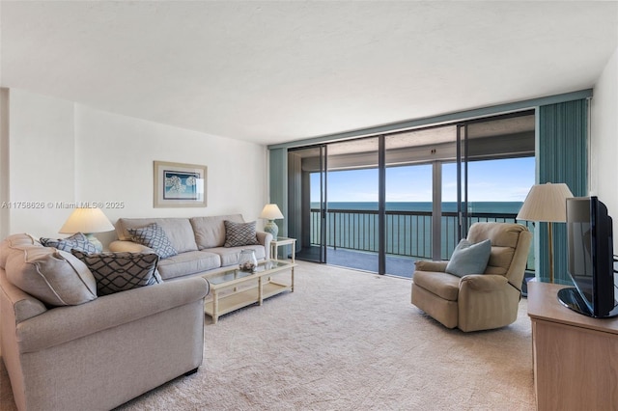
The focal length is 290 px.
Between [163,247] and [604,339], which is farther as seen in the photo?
[163,247]

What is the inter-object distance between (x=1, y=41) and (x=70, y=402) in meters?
2.44

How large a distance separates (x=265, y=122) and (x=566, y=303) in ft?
12.1

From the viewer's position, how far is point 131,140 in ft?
12.9

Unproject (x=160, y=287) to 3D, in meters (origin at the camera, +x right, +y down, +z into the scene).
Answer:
(-0.89, 0.49, 1.71)

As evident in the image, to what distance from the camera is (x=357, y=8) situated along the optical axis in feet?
5.52

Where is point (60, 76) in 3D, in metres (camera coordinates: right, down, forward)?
(-2.28, -1.18, 2.62)

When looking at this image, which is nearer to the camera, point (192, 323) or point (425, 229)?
point (192, 323)

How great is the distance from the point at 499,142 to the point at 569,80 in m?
1.25

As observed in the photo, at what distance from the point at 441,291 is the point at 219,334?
1.98 m

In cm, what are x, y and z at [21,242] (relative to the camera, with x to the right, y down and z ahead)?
(-189, 24, 188)

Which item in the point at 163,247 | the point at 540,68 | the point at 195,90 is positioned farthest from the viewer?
the point at 163,247

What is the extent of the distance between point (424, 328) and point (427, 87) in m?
2.30

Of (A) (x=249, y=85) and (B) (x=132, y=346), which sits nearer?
(B) (x=132, y=346)

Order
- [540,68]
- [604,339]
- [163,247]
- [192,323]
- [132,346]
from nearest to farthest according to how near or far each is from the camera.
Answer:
[604,339]
[132,346]
[192,323]
[540,68]
[163,247]

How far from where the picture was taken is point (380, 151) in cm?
445

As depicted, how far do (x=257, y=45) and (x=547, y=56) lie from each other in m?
2.27

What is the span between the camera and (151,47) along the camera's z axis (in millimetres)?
2104

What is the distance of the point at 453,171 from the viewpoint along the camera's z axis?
13.0ft

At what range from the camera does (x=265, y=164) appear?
587 centimetres

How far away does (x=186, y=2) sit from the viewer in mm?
1628

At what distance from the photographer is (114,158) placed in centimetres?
377

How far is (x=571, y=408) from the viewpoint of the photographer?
51.3 inches
